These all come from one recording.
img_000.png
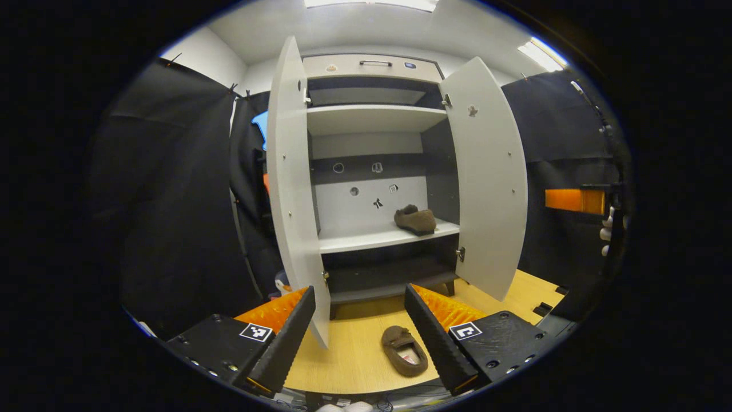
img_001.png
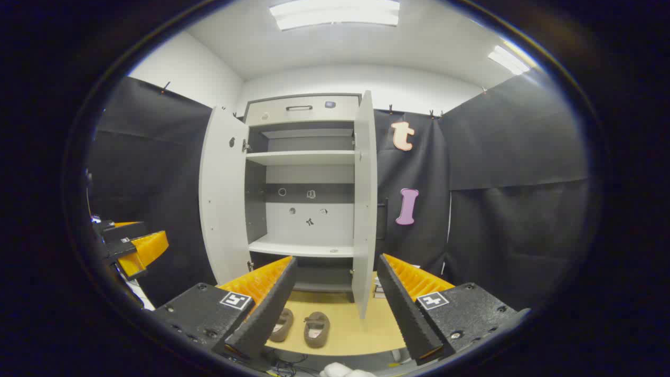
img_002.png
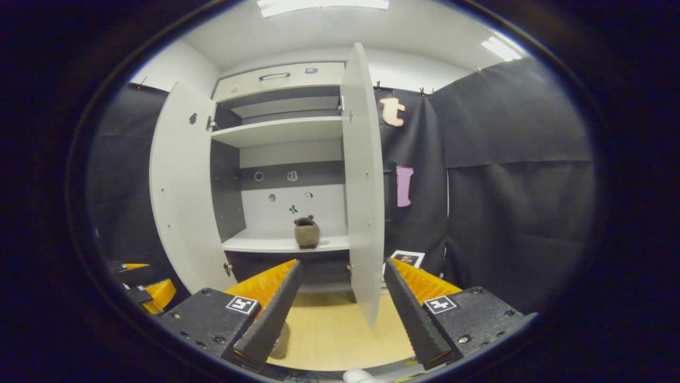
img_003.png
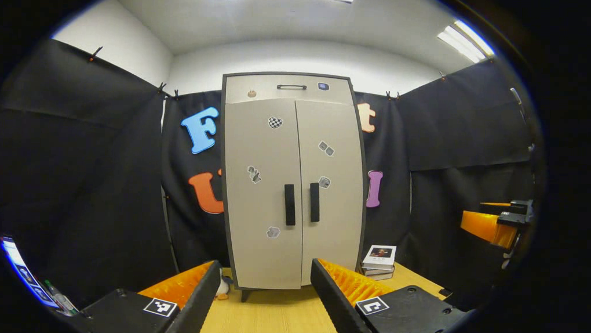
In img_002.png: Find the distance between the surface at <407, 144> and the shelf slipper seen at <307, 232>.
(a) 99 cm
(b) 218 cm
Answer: a
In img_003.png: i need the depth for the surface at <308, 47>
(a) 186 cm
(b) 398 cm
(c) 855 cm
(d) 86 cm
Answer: a
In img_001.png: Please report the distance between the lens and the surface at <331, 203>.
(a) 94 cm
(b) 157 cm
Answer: a
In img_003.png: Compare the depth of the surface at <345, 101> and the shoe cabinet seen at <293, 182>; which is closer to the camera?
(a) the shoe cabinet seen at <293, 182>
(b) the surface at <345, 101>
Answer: a
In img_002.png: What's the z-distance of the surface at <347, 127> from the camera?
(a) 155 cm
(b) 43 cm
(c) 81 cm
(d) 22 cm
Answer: b
